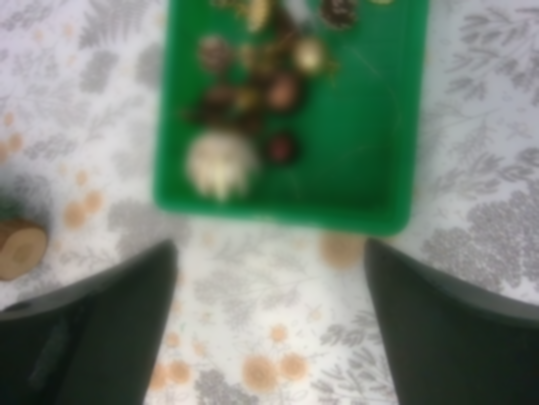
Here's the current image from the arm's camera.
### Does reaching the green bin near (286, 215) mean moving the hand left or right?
Right

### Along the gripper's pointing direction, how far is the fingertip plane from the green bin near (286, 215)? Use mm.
Roughly 102 millimeters

